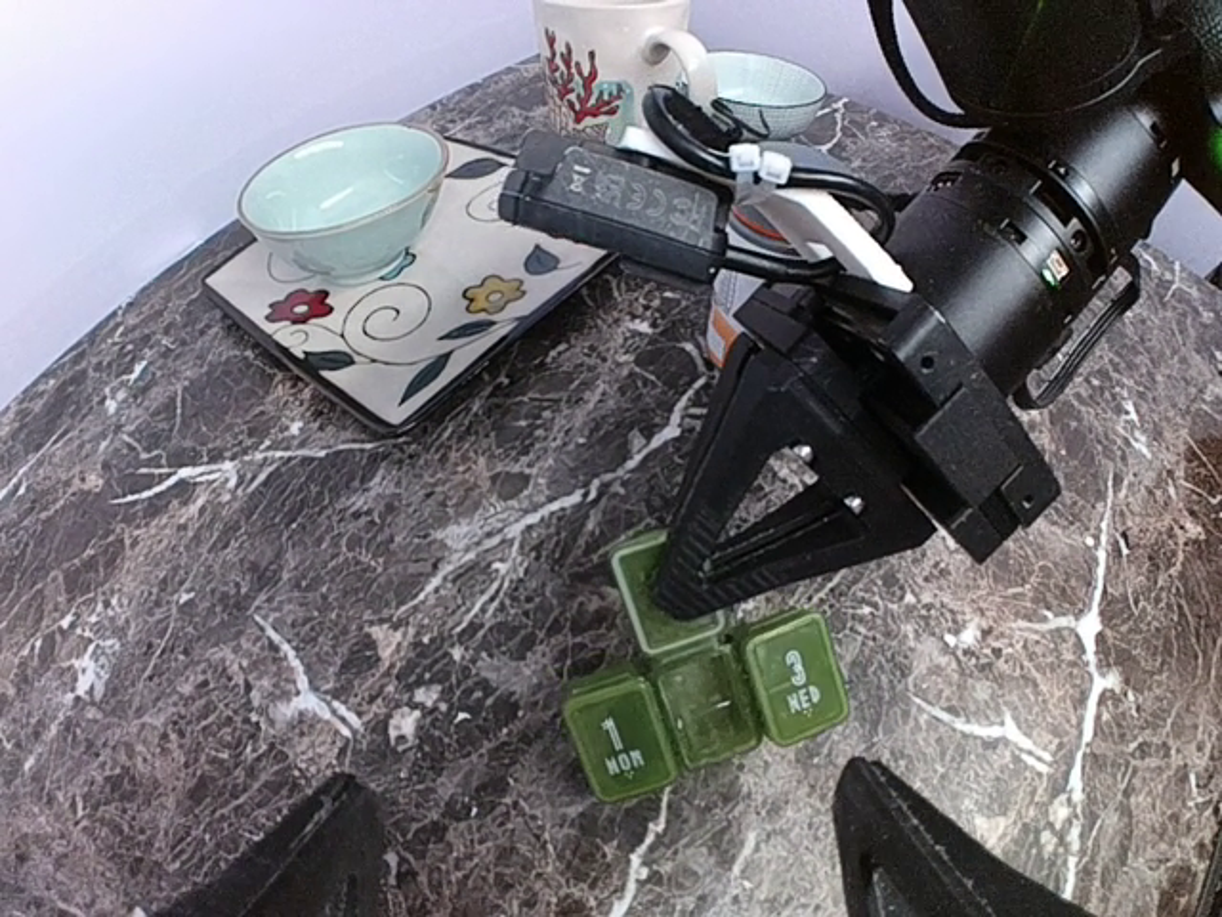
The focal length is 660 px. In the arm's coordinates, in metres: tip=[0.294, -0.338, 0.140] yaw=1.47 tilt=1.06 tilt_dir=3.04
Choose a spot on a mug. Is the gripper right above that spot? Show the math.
Mug: pixel (608, 48)
Going straight down, the gripper lands at: (607, 849)
Gap right in the picture ≈ 0.006 m
Gap up in the picture ≈ 0.350 m
Picture right, in the arm's axes = (cos(yaw), sin(yaw)) = (cos(1.47), sin(1.47)) = (0.101, 0.995)
Picture up, in the arm's axes = (-sin(yaw), cos(yaw)) = (-0.995, 0.101)
Move = gap right × picture right + gap up × picture up = 0.006 × (0.101, 0.995) + 0.350 × (-0.995, 0.101) = (-0.348, 0.041) m
New position = tip + move = (0.294, -0.338) + (-0.348, 0.041) = (-0.054, -0.297) m
Length of the move = √((-0.348)² + 0.041²) = 0.350 m
Lined up (within 0.02 m)? 0.350 ≥ 0.02, so no
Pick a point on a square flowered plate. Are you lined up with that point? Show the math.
Square flowered plate: pixel (388, 344)
Going straight down, the gripper lands at: (607, 849)
Gap right in the picture ≈ -0.108 m
Gap up in the picture ≈ 0.227 m
Picture right, in the arm's axes = (cos(yaw), sin(yaw)) = (cos(1.47), sin(1.47)) = (0.101, 0.995)
Picture up, in the arm's axes = (-sin(yaw), cos(yaw)) = (-0.995, 0.101)
Move = gap right × picture right + gap up × picture up = -0.108 × (0.101, 0.995) + 0.227 × (-0.995, 0.101) = (-0.237, -0.085) m
New position = tip + move = (0.294, -0.338) + (-0.237, -0.085) = (0.057, -0.423) m
Length of the move = √((-0.237)² + (-0.085)²) = 0.252 m
Lined up (within 0.02 m)? 0.252 ≥ 0.02, so no
